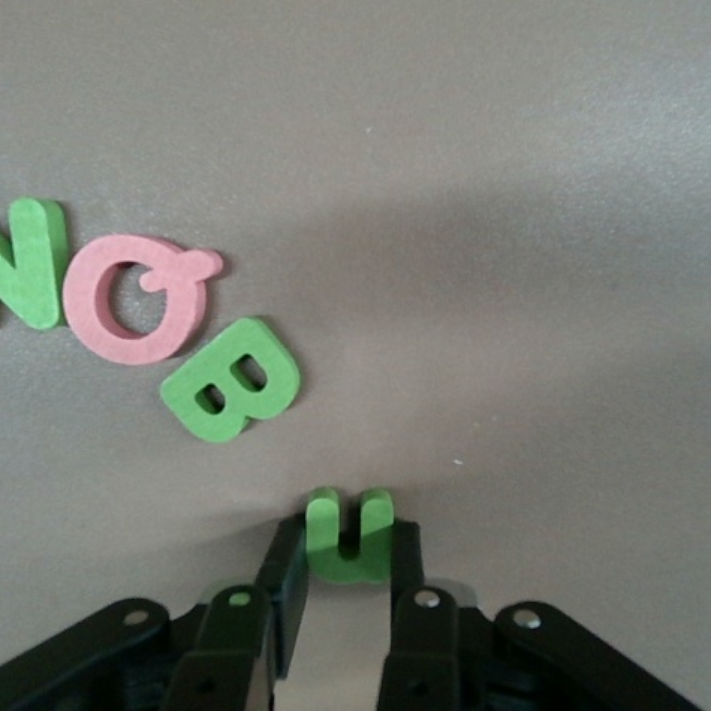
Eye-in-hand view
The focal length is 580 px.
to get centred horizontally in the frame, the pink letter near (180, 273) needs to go right.
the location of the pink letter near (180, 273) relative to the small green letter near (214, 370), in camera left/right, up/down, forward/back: 0.007 m to the left, 0.024 m up and 0.004 m back
